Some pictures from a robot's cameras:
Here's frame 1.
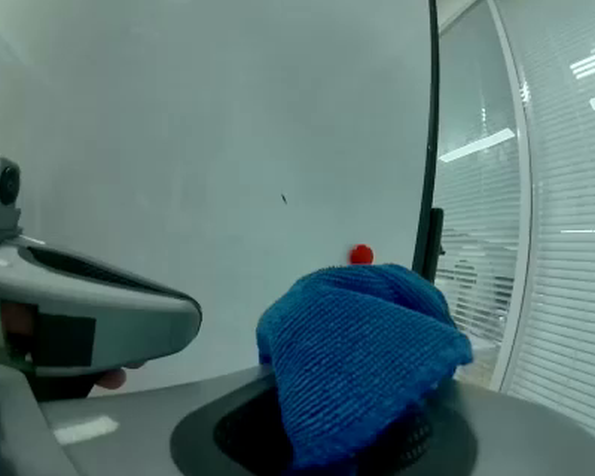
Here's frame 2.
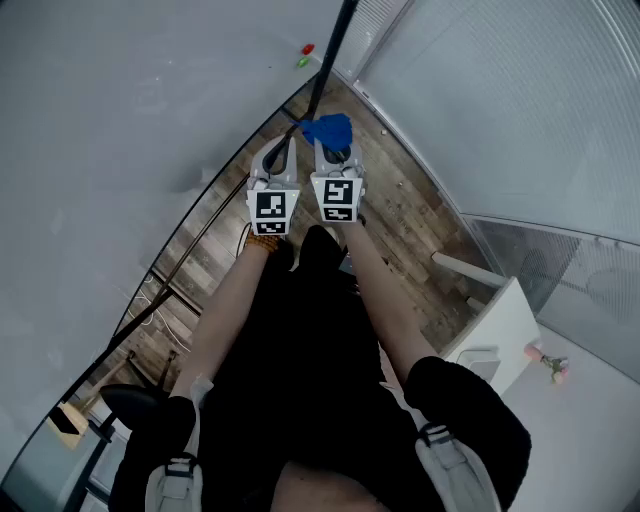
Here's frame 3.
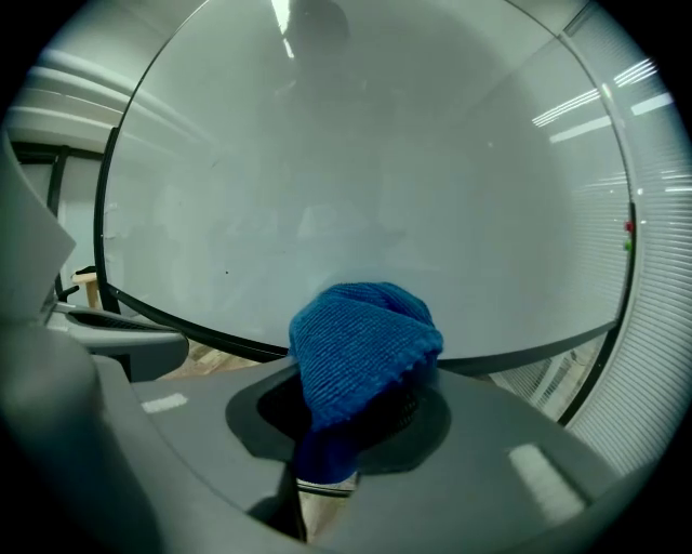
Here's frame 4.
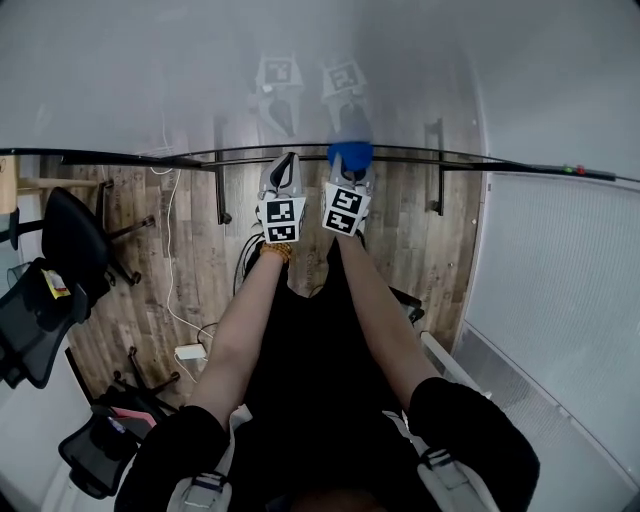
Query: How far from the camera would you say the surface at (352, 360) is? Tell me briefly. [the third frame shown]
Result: Estimated at 6.6 cm.
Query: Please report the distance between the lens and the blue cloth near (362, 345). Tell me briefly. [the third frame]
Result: Roughly 6.8 cm from the viewpoint.
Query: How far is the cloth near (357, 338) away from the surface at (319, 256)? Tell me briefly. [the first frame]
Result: approx 18.3 cm
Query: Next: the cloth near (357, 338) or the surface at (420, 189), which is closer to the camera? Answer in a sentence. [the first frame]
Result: It looks like the cloth near (357, 338) is nearer.
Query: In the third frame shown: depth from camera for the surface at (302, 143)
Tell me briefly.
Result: Looks like 14.7 cm.
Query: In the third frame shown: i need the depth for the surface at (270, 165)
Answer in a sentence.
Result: The depth is 15.5 cm.
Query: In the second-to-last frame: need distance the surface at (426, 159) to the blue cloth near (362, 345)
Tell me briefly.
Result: Straight line: 18.2 cm.
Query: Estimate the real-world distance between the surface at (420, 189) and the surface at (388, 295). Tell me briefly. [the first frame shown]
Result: Estimated: 25.5 cm.
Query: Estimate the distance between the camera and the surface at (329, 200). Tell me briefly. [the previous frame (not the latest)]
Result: Looks like 15.7 cm.
